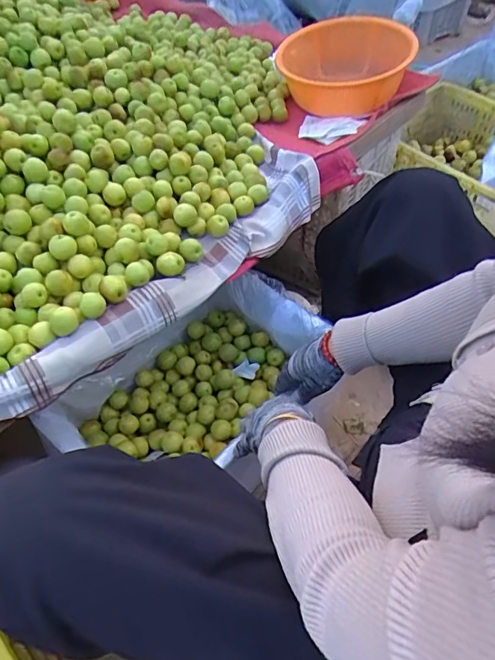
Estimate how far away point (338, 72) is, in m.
0.894
